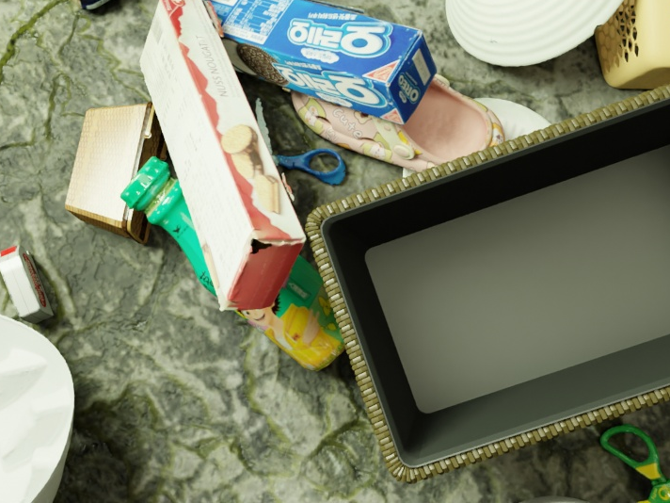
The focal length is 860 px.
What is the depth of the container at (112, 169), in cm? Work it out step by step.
Opposite edges: (149, 102), (120, 235)
True size ≈ 11.6 cm
Size in the image = sqrt((149 - 120)^2 + (235 - 102)^2) = 136 px
Distance from the camera = focal length * true size / size in the image = 860 * 11.6 / 136 = 73.4 cm
